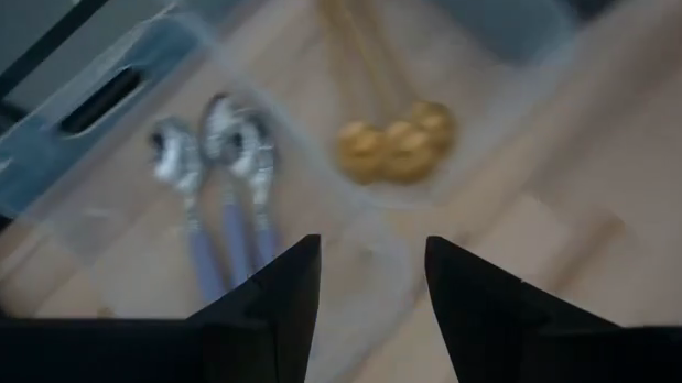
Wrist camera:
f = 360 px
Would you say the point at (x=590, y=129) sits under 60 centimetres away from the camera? Yes
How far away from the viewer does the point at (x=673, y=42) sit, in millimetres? 249 millimetres
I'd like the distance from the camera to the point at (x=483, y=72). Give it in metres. 0.253 metres
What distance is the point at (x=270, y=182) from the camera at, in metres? 0.247 metres
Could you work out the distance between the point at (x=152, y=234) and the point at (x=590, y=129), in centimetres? 31.1 centimetres
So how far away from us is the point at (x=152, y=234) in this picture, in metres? 0.246 metres
